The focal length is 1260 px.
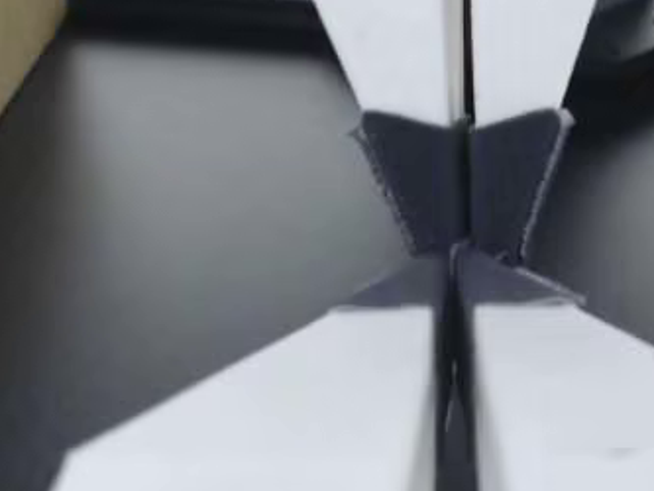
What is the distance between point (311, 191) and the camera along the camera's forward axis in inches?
19.98

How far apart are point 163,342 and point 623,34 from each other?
26.1cm

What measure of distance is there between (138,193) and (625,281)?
195 mm

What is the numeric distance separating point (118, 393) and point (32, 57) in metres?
0.219

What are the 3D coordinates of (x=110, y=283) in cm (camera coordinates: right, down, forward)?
(-7.8, 1.4, 46.6)

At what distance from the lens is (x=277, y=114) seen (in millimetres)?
551

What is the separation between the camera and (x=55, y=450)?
15.95 inches

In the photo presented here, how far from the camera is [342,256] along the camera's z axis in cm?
47.5

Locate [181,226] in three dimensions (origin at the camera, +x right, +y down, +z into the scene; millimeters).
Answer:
(-55, -7, 491)

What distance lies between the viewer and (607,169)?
1.692 ft

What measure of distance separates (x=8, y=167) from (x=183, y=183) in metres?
0.072

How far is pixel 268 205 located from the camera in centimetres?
50.1

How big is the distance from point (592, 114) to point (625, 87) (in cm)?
3.1

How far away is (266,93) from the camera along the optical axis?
565mm

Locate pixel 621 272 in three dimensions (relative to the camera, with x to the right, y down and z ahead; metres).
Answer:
(0.110, 0.010, 0.464)

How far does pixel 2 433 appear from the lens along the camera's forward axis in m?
0.411

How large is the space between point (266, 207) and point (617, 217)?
0.457ft

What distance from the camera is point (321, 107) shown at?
1.822ft
